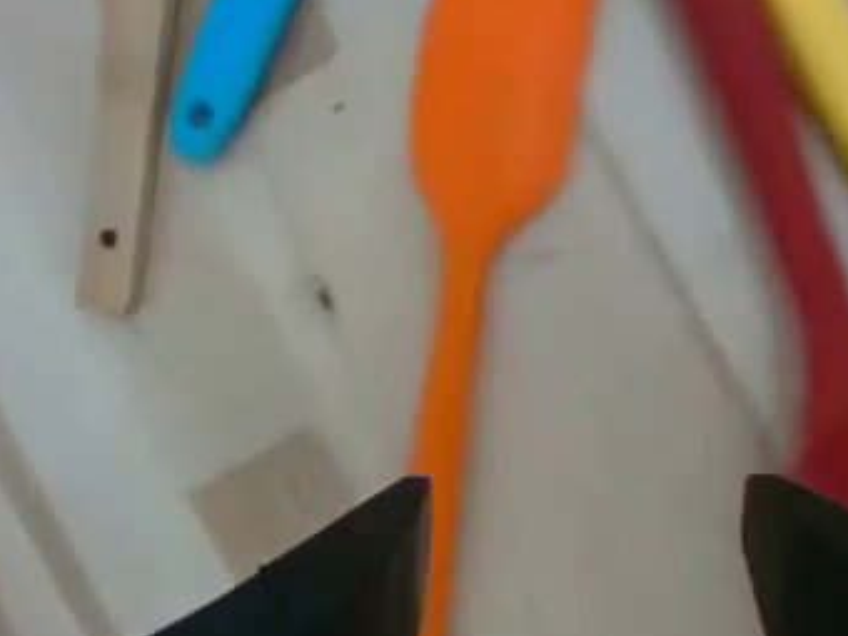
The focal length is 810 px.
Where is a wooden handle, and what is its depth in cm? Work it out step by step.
Location: (133, 88)
Edges: (97, 111), (162, 117)
Apparent size = √((162 - 97)² + (117 - 111)²) = 65 px
True size ≈ 1.6 cm
Distance = focal length · true size / apparent size = 810 · 1.6 / 65 = 19.9 cm
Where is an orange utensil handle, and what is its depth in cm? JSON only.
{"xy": [450, 375], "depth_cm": 19.1}
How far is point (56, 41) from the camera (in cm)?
19.9
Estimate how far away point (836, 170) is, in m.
0.18
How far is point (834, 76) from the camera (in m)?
0.17
